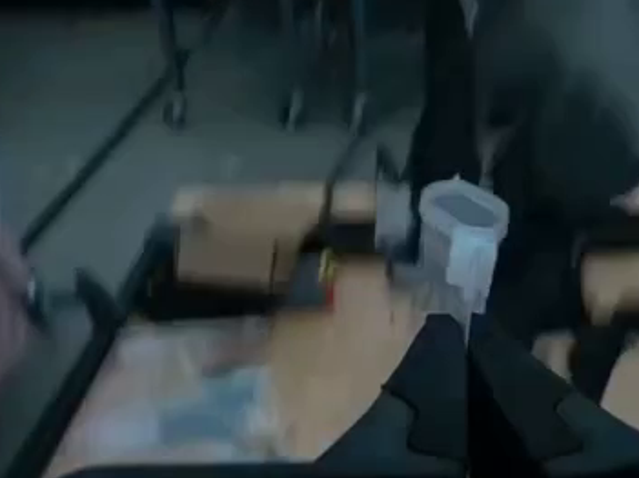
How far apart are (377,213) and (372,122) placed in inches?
83.69

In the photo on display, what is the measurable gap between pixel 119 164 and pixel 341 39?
1.623 metres

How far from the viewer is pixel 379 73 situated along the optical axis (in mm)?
3385

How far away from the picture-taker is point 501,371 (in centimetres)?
7.8

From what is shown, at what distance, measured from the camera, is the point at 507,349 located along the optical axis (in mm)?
86

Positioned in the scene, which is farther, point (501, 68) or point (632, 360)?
point (632, 360)

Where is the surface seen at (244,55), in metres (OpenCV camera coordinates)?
(-0.456, -1.160, 3.812)

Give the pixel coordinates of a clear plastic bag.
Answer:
[457,244]

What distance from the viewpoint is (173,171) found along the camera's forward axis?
2.622 metres

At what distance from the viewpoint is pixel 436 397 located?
0.071 metres

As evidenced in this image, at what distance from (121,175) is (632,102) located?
2469 millimetres

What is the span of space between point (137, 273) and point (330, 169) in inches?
71.15

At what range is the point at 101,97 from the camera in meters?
3.429

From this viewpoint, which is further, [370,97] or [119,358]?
[370,97]

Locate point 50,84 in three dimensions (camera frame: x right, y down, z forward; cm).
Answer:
(-153.5, -89.6, 365.1)

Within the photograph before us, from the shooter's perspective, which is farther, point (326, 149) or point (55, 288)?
point (326, 149)

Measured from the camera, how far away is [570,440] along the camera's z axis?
5.9cm

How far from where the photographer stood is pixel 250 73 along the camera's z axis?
356.2 cm
